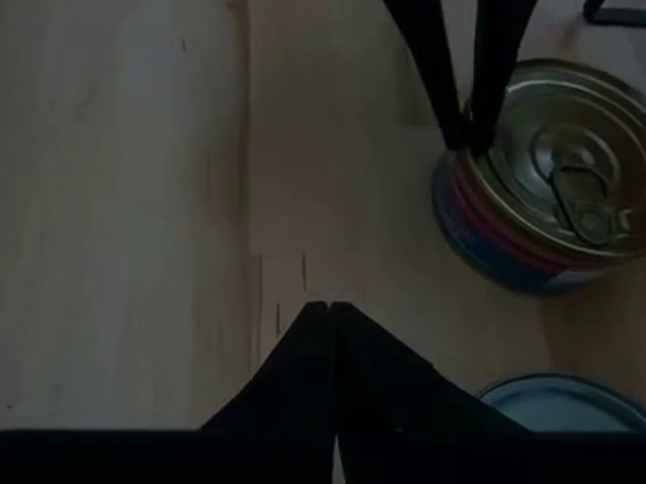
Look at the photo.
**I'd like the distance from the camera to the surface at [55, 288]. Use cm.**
17.8 cm.

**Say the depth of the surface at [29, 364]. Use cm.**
16.5 cm.

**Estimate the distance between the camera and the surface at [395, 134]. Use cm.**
23.3 cm.

